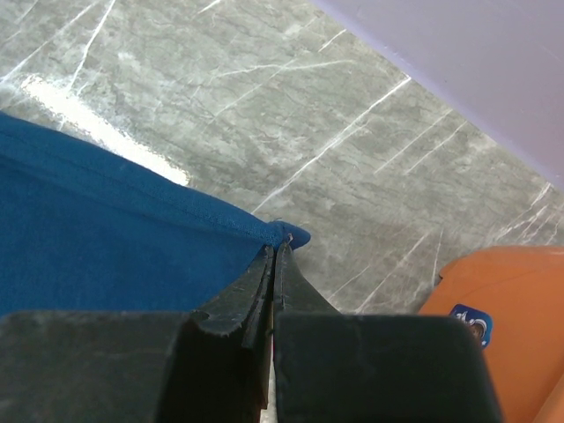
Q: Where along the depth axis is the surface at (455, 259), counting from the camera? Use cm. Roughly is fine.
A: 30 centimetres.
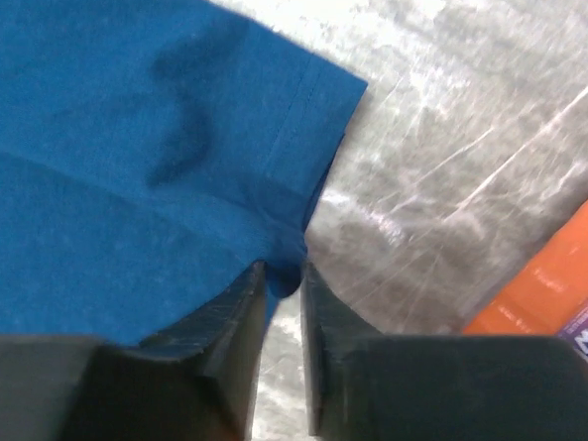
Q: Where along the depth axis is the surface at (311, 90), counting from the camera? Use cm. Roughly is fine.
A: 17 centimetres.
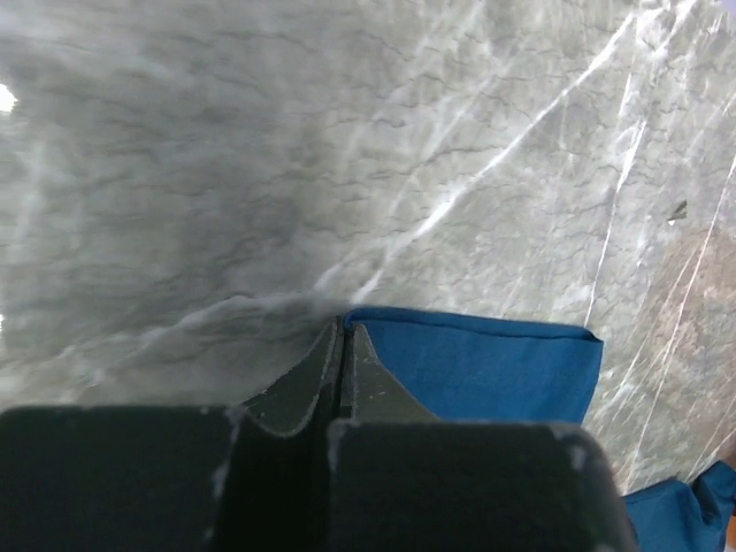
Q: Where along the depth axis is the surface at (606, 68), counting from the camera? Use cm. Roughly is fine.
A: 18 centimetres.
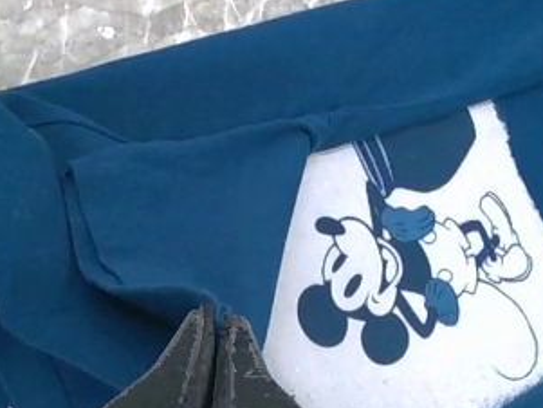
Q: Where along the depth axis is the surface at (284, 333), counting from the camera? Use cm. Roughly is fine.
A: 32 centimetres.
